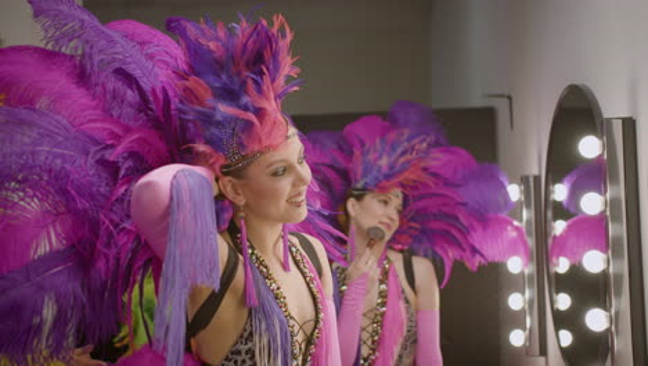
Q: Would you say the dangling earring at [247, 262] lies more than 1 meter from where the camera is? (yes/no)
A: yes
Q: Please compute the straight-line distance between point [50, 172] and the dangling earring at [247, 262]. Answer in m.
A: 0.3 meters
Q: If I drew a straight line from point [49, 210] to point [229, 61], how long would it be (m)?
A: 0.3 meters
Q: What distance is point [49, 210] from the camera at (m)?
A: 1.6 meters
